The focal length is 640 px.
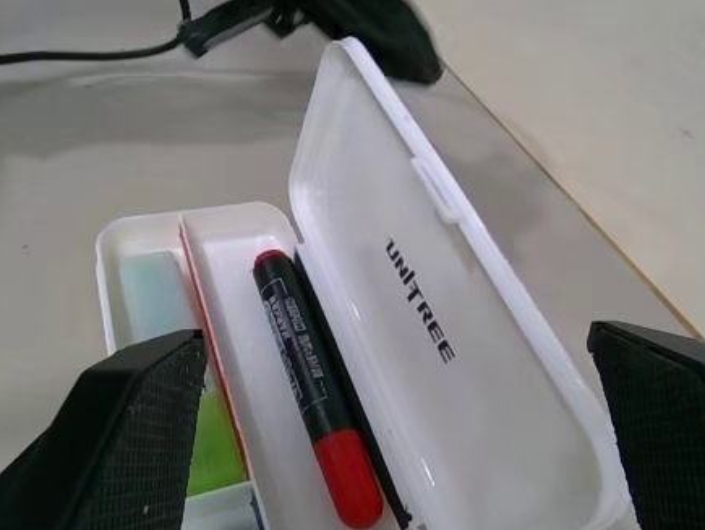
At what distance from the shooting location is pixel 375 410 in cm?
21.9

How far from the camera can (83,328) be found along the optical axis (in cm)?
25.2

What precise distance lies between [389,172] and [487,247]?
5.5cm

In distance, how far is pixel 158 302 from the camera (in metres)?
0.260

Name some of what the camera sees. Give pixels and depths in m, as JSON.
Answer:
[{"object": "red marker", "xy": [315, 407], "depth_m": 0.222}]

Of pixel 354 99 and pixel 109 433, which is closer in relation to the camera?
pixel 109 433

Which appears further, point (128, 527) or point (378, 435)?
point (378, 435)

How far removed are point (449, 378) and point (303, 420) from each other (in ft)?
0.211

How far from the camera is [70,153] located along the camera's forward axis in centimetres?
32.3

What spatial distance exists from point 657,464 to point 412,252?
125mm

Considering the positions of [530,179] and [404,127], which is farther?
[530,179]

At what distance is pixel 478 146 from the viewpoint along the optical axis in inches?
15.40

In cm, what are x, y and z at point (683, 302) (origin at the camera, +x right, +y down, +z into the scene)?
(16.6, 1.9, 31.8)

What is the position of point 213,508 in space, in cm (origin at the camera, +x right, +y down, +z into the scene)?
(-4.5, 7.9, 20.2)

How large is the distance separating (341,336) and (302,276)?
3.7 centimetres

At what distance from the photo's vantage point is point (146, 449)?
0.073 meters

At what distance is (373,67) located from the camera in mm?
216

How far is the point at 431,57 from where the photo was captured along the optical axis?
0.293m
